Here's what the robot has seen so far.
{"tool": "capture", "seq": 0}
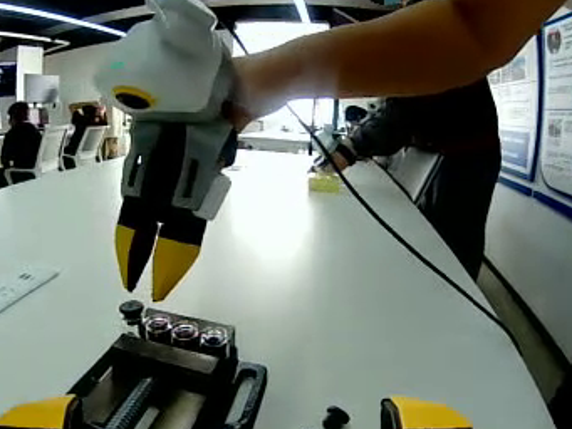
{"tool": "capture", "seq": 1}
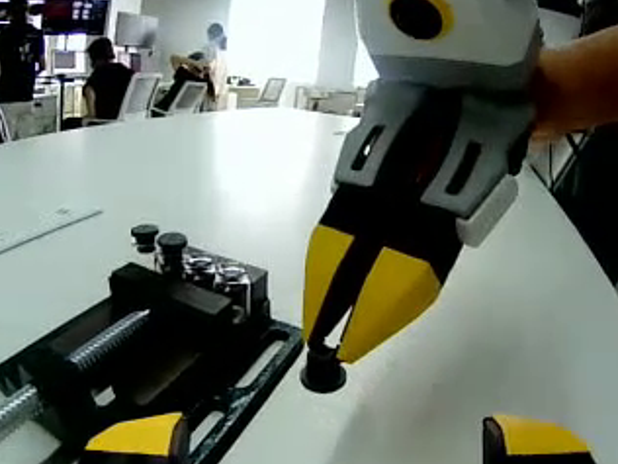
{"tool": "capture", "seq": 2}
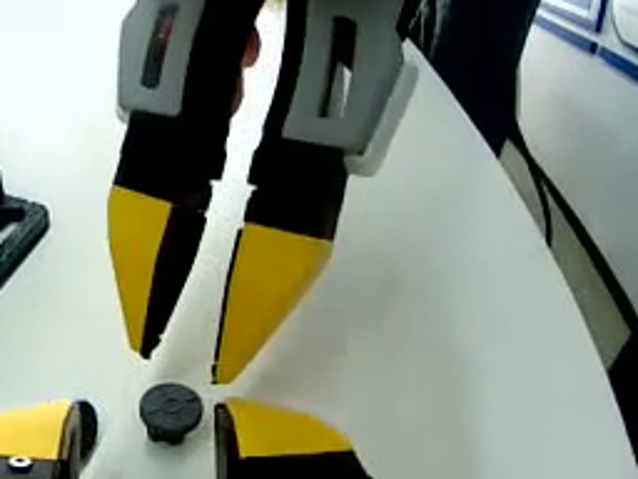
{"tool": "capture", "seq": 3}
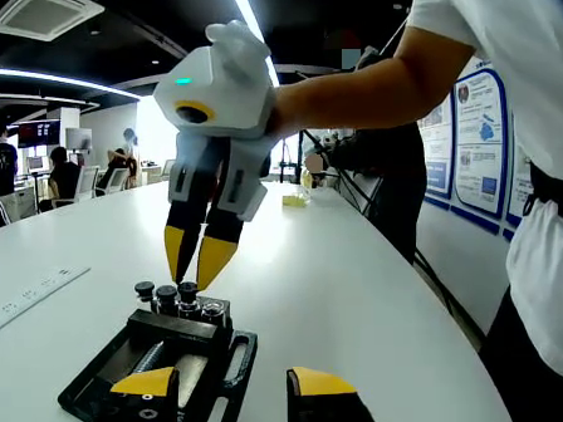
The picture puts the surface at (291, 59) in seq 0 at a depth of 0.253 m.
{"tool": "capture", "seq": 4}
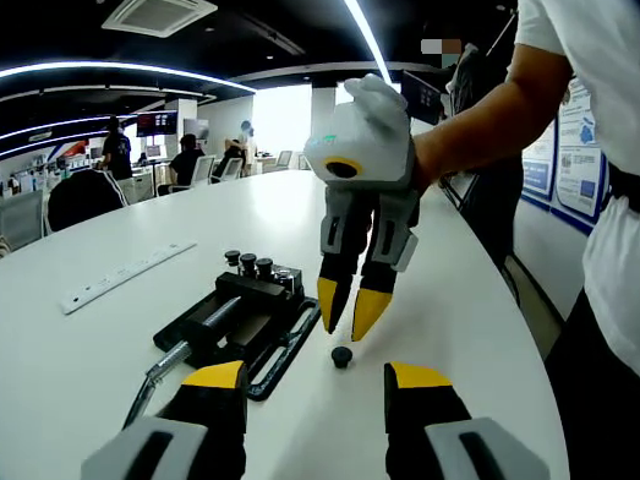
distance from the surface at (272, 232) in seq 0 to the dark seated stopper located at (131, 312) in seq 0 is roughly 0.412 m
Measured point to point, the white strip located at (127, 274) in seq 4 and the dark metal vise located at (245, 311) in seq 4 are 0.253 m apart.
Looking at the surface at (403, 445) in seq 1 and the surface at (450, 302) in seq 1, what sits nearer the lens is the surface at (403, 445) in seq 1.
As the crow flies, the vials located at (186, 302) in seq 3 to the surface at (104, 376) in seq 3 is 0.094 m.
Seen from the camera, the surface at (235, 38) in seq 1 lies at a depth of 5.645 m.
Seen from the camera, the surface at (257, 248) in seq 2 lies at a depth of 0.135 m.
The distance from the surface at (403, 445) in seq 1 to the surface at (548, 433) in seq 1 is 0.114 m.
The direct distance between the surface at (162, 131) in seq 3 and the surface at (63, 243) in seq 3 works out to 5.710 m.
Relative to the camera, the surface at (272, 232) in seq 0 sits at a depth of 0.634 m.
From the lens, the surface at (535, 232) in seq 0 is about 2.013 m away.
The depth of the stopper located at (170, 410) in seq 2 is 0.146 m.
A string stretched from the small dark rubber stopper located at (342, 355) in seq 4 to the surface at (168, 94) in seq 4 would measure 7.245 m.
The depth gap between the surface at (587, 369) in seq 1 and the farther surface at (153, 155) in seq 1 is 0.497 m.
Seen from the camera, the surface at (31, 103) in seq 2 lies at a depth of 0.321 m.
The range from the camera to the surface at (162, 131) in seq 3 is 5.389 m.
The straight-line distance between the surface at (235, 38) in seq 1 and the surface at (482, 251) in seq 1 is 6.102 m.
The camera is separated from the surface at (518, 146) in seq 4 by 0.226 m.
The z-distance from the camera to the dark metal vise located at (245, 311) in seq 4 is 0.246 m.
